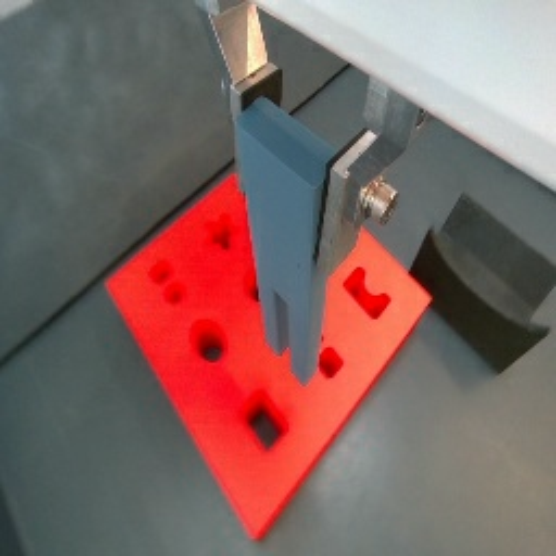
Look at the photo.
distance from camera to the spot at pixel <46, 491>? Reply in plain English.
The range from the camera to the spot at pixel <46, 491> is 12.1 in.
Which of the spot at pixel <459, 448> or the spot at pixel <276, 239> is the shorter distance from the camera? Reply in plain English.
Comparing how far the spot at pixel <459, 448> and the spot at pixel <276, 239> are from the camera, the nearer is the spot at pixel <276, 239>.
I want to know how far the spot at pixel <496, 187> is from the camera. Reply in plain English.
Relative to the camera, the spot at pixel <496, 187> sits at a depth of 17.5 in.
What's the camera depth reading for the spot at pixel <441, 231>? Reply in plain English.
Seen from the camera, the spot at pixel <441, 231> lies at a depth of 16.3 in.
